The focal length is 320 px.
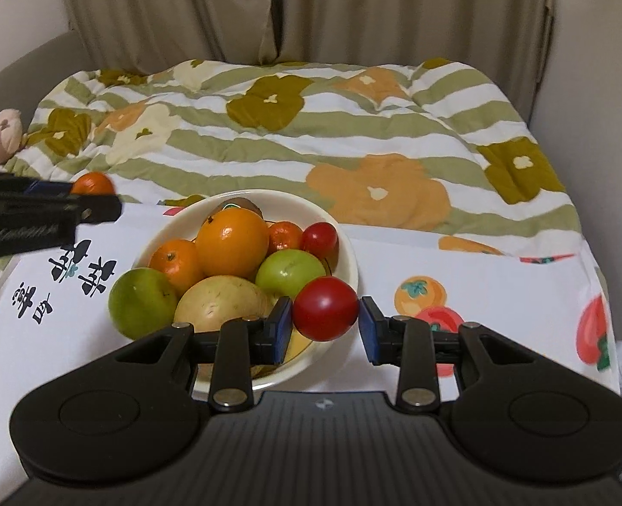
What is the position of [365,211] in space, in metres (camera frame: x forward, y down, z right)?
(0.562, -0.073, 0.097)

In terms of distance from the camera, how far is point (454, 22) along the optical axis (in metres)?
0.846

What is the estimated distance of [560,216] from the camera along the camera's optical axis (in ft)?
1.508

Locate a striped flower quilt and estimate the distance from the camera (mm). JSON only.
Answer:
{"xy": [318, 127], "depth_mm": 708}

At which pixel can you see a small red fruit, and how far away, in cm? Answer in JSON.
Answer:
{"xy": [325, 308], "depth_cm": 13.1}

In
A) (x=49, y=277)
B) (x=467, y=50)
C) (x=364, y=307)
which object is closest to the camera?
(x=364, y=307)

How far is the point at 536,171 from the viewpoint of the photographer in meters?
0.559

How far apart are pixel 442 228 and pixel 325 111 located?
0.400m

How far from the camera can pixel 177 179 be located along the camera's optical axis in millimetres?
694

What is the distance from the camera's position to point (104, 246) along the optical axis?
321 millimetres

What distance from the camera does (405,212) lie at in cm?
55.4

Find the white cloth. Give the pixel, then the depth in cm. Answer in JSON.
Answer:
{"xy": [491, 290], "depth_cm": 25.8}

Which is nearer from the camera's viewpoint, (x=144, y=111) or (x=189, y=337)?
(x=189, y=337)

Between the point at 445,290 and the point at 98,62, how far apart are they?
1812 mm

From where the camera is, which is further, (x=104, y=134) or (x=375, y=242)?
(x=104, y=134)

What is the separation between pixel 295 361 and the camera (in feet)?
0.671

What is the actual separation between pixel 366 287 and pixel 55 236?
23.2 cm

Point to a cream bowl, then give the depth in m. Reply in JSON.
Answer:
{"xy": [346, 268], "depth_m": 0.252}

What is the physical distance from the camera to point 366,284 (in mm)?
274

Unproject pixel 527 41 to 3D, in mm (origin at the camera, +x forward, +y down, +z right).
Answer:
(776, -752, 788)

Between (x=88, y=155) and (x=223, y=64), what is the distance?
572 millimetres
